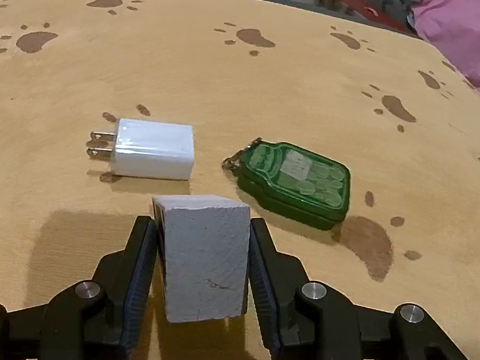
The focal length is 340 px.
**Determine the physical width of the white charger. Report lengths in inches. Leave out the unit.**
1.2

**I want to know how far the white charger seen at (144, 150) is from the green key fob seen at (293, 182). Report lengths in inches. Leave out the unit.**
3.2

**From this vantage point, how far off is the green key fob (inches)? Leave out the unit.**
7.0

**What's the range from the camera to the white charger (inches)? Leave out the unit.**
6.9

